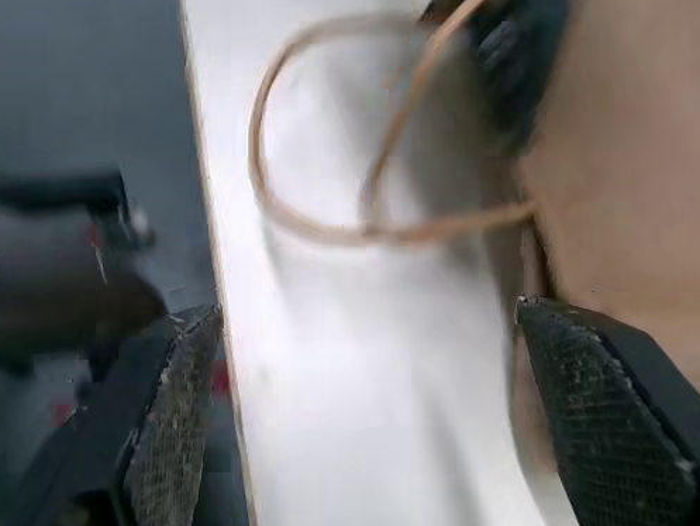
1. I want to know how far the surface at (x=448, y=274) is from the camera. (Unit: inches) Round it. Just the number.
8
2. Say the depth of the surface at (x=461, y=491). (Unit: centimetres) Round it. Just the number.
17
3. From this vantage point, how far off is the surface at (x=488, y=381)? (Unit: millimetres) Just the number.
184
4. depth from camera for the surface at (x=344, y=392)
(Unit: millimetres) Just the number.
173
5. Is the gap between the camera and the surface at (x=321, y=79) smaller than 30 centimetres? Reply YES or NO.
YES
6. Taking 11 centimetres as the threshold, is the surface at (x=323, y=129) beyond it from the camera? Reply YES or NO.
YES
